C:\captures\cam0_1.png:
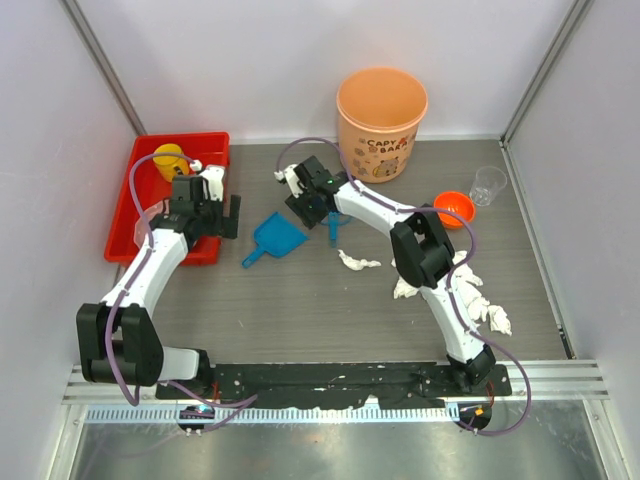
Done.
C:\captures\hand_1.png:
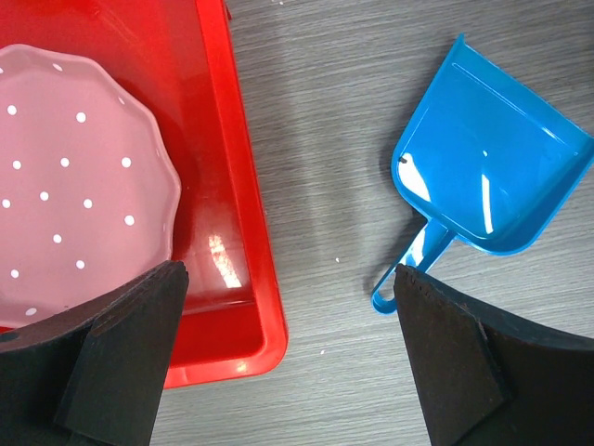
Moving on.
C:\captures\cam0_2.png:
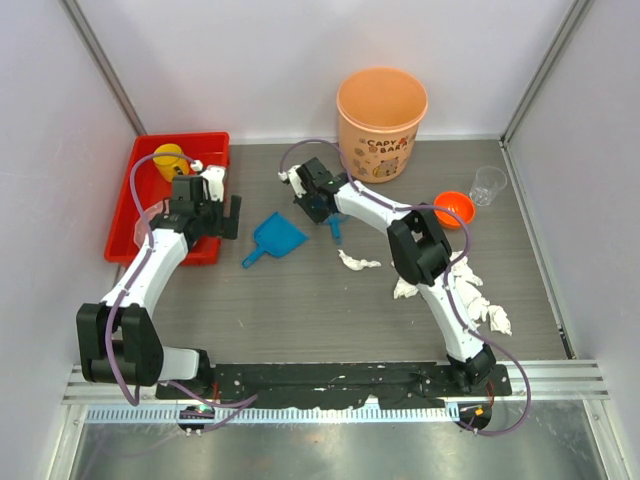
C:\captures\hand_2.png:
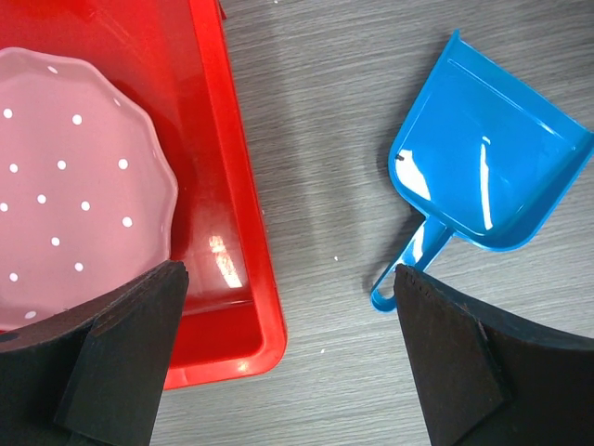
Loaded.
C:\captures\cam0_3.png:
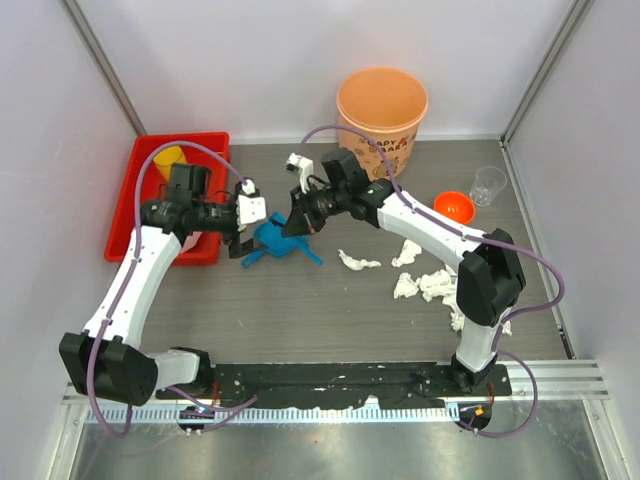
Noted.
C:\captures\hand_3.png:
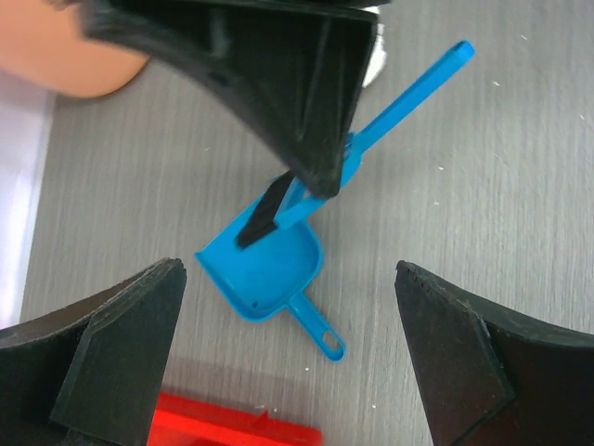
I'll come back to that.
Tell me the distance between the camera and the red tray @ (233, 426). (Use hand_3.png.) Looks like 317 mm.
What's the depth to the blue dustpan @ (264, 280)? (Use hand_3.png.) Somewhere near 391 mm.
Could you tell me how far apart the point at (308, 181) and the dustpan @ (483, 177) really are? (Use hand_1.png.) Estimated: 124 mm.
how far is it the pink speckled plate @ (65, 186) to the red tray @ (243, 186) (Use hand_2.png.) They're about 154 mm apart.
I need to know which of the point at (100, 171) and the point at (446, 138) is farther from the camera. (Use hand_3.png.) Probably the point at (100, 171).
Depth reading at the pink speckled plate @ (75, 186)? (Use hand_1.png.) 257 mm from the camera.
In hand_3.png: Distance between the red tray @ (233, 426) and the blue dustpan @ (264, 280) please About 141 mm, straight-line.
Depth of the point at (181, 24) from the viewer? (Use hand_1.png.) I'd estimate 252 mm.
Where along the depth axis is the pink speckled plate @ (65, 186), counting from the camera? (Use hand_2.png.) About 257 mm.
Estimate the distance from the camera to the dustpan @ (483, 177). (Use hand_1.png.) Roughly 258 mm from the viewpoint.
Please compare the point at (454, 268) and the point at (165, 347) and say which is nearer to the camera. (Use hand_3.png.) The nearer one is the point at (165, 347).
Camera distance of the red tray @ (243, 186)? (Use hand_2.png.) I'd say 188 mm.
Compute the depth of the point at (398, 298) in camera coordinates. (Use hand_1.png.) Looks like 143 mm.
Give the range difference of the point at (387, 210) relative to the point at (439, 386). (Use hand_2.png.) Roughly 161 mm farther from the camera.
